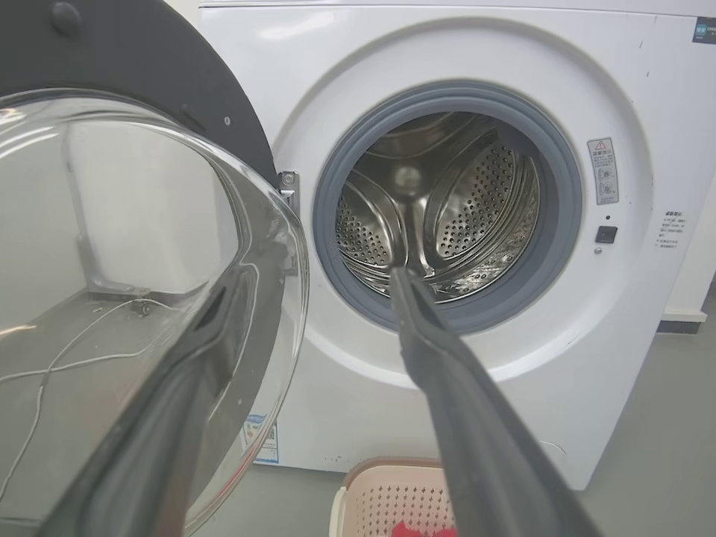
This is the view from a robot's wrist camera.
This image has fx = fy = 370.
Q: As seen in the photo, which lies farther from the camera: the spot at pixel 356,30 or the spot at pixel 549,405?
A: the spot at pixel 549,405
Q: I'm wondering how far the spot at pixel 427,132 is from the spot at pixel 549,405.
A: 0.577 meters
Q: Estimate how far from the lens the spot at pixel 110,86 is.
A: 0.216 meters
